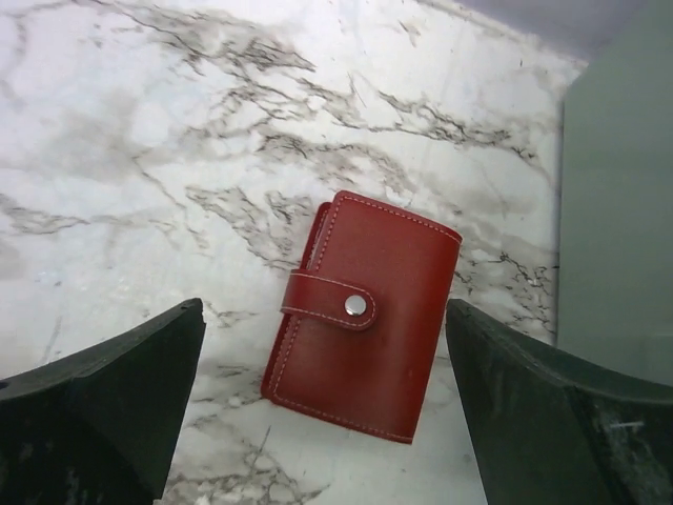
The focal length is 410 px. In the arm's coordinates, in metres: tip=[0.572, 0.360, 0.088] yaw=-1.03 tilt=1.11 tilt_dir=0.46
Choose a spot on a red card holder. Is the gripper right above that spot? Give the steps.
Red card holder: pixel (351, 358)
Going straight down, the gripper lands at: (315, 318)
Gap right in the picture ≈ 0.017 m
Gap up in the picture ≈ -0.018 m
Picture right, in the arm's axes = (cos(yaw), sin(yaw)) = (cos(-1.03), sin(-1.03)) = (0.515, -0.857)
Picture up, in the arm's axes = (-sin(yaw), cos(yaw)) = (0.857, 0.515)
Move = gap right * picture right + gap up * picture up = 0.017 * (0.515, -0.857) + (-0.018) * (0.857, 0.515) = (-0.007, -0.024) m
Goal = tip + move = (0.572, 0.360) + (-0.007, -0.024) = (0.565, 0.336) m
Length of the move = sqrt((-0.007)^2 + (-0.024)^2) = 0.025 m
Lined up (within 0.02 m)? 0.025 >= 0.02, so no
